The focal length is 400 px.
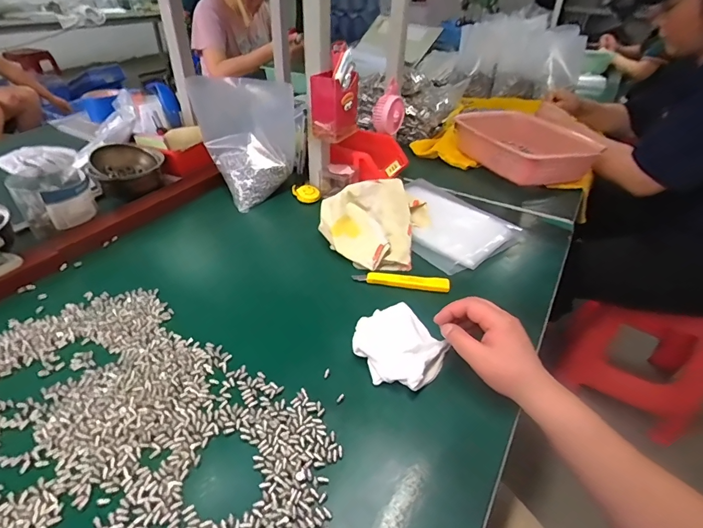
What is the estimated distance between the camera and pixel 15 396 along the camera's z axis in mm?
406

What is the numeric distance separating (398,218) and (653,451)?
1159 mm

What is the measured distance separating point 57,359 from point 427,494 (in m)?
0.416

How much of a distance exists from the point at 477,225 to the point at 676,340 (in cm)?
119.3

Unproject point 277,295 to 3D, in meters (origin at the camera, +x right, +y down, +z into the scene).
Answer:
(-0.187, 0.078, 1.000)

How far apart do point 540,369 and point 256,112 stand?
0.581 m

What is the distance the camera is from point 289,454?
0.365 metres

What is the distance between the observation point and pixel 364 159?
74.1 centimetres

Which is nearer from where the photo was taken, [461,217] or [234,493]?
[234,493]

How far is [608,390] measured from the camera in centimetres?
119.4

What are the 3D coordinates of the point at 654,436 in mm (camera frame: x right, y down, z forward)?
(879, 499, 1156)

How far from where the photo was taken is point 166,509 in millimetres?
327

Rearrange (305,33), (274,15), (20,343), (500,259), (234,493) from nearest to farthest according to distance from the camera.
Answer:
(234,493) → (20,343) → (305,33) → (500,259) → (274,15)

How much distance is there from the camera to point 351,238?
2.026ft

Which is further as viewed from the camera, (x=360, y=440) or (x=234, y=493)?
(x=360, y=440)

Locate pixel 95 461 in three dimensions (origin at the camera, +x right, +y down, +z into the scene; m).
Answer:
(-0.227, 0.176, 0.354)

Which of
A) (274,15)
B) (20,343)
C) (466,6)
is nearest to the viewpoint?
(20,343)

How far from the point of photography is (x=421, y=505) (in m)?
0.338

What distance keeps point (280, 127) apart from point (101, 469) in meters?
0.549

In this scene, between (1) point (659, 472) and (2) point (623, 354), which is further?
(2) point (623, 354)

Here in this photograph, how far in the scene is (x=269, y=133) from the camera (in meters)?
0.703

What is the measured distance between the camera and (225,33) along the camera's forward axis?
1.406 metres

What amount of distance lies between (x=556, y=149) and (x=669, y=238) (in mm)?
416
